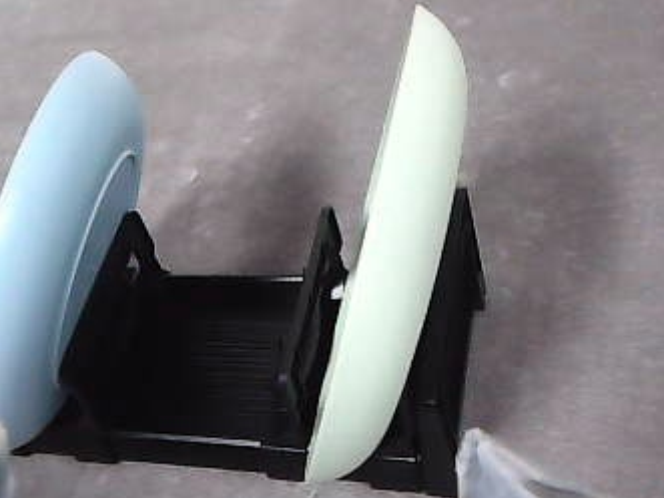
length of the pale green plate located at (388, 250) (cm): 17.1
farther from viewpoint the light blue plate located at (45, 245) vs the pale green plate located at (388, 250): light blue plate
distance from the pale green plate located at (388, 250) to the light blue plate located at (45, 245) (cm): 14.1
